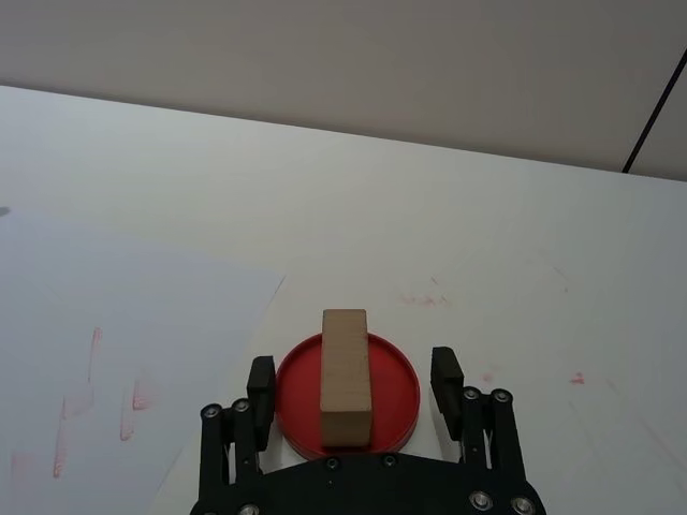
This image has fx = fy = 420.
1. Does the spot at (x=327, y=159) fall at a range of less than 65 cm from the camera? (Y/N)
Y
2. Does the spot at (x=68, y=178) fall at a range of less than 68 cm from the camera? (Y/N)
Y
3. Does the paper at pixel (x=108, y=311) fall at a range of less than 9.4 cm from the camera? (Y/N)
N
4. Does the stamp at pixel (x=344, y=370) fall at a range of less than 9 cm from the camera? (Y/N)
N
